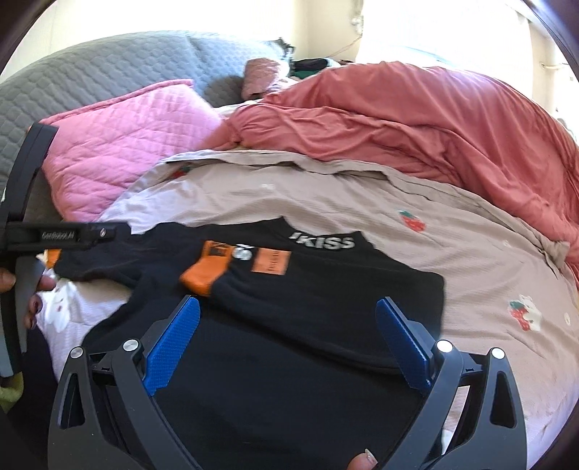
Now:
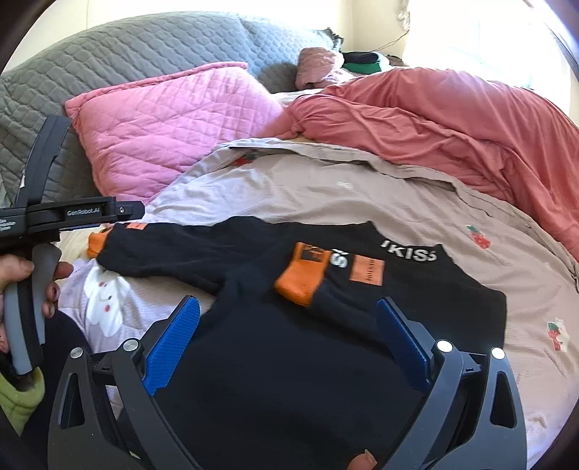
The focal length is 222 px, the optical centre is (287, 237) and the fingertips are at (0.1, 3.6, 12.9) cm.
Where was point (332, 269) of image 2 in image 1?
[234, 262]
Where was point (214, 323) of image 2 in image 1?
[128, 314]
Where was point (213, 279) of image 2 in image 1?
[134, 276]
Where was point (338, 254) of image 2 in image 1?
[242, 248]
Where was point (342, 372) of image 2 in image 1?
[233, 357]
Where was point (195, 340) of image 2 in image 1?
[108, 332]
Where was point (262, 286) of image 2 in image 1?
[173, 281]
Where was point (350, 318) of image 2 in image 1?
[244, 306]
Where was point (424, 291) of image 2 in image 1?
[334, 278]
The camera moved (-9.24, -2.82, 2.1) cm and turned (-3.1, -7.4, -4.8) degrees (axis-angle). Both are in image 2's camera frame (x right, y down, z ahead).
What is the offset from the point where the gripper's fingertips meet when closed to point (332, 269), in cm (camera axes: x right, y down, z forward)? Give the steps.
In image 1: (234, 262)
Lens distortion: small
Corrected for the turn = (234, 262) rotated by (3.1, 7.4, 4.8) degrees = (262, 246)
Disparity in x = 262 - 332 = -70 px
Pixels from centre = 262 - 287 = -25 px
Depth = (focal length * move right - pixels from centre * move ahead) / disparity = (222 * (-9.24) - (-25) * 2.1) / (-70) = (-2051.28 - (-52.5)) / (-70) = -1998.78 / (-70) = 28.6 cm
Right of the camera = (x - centre x) * depth / focal length = (332 - 287) * 28.6 / 222 = 5.8 cm
Down from the camera = (y - centre y) * depth / focal length = (269 - 237) * 28.6 / 222 = 4.1 cm
From the fingertips = (right, down, depth) - fingertips = (5.8, 4.1, 28.6) - (0.1, 3.6, 12.9) = (5.7, 0.5, 15.7) cm
Is that point where the fingertips would close? no
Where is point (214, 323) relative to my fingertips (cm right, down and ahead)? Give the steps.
In image 1: (128, 314)
Lens distortion: too large to triangulate
Depth: about 22.4 cm
Right of the camera: about -8.1 cm
Down from the camera: about 9.5 cm
From the fingertips = (right, down, depth) - fingertips = (-8.1, 9.5, 22.4) - (0.1, 3.6, 12.9) = (-8.2, 5.9, 9.5) cm
Is that point where the fingertips would close? no
